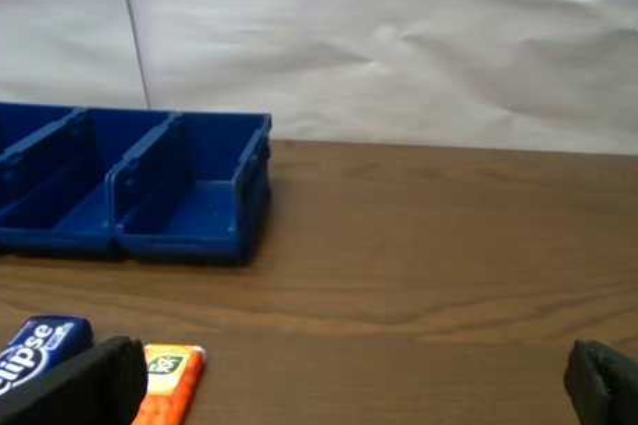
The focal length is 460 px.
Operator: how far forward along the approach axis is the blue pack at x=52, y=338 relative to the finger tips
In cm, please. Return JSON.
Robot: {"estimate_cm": 12.6}
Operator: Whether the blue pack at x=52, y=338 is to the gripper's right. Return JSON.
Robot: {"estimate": false}
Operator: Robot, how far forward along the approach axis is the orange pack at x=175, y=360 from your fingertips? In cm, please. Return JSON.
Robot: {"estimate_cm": 12.2}
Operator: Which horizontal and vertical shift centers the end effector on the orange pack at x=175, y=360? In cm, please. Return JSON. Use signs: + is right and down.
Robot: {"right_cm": -11.5, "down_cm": 14.1}
